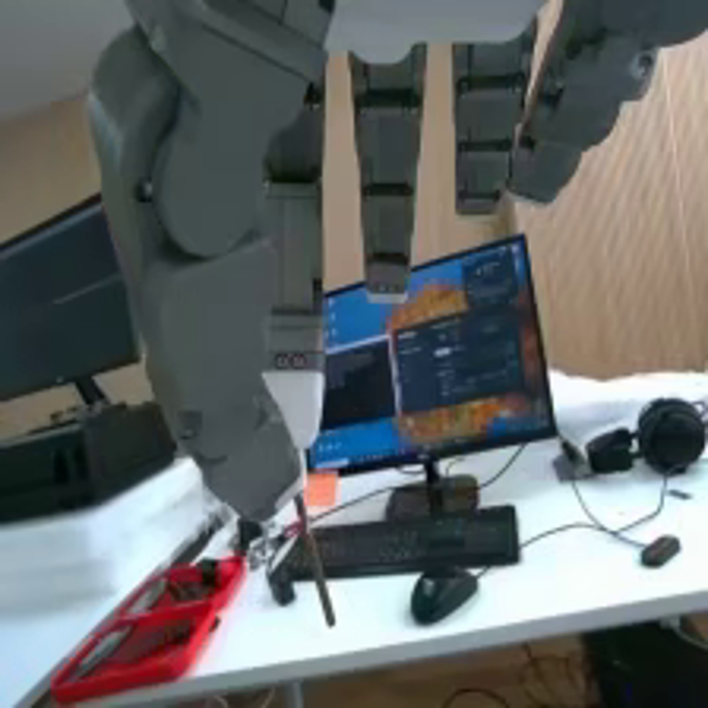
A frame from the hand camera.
Find the lit monitor and give the pixel.
Answer:
444,355
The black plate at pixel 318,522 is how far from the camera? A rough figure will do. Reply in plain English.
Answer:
I'd need a view that shows the black plate, and this one doesn't.
Could you estimate how far the spot at 33,52 is from the camera? A rough figure will do. Reply in plain English.
Answer:
Looks like 245 centimetres.
Give a pixel on a black keyboard, and its distance along the optical axis in cm.
Answer:
402,542, 79 centimetres
farther from camera: the spot at 64,109 or the spot at 377,545? Reply in plain English.
Answer:
Farther: the spot at 64,109
